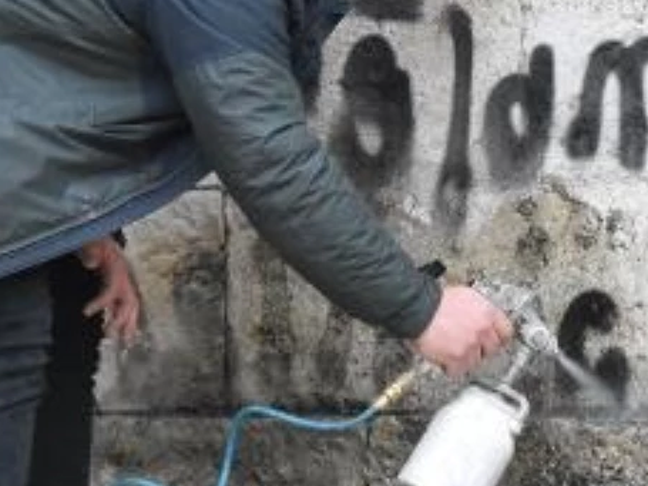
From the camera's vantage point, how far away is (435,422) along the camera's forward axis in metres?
4.83

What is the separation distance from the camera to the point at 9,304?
4772 millimetres

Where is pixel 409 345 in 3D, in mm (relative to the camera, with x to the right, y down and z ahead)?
(160, 192, 5214)

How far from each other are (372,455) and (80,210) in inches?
33.6

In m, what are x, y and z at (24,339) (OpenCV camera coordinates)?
(-0.51, 0.17, 4.79)

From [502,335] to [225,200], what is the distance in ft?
3.03

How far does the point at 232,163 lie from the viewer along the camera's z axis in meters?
4.53

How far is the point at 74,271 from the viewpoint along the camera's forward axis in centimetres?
522

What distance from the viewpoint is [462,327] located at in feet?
15.2

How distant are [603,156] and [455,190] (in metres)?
0.31

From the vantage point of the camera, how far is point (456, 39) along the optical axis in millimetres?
5197

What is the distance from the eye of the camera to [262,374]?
5.41 meters

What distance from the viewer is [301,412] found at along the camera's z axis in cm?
536

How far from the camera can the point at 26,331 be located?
15.7 ft

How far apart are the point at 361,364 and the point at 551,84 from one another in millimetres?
659

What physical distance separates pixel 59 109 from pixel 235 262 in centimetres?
86

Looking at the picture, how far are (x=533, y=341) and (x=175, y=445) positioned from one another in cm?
90

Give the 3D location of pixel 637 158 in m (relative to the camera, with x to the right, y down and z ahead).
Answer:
(0.57, -0.15, 5.02)
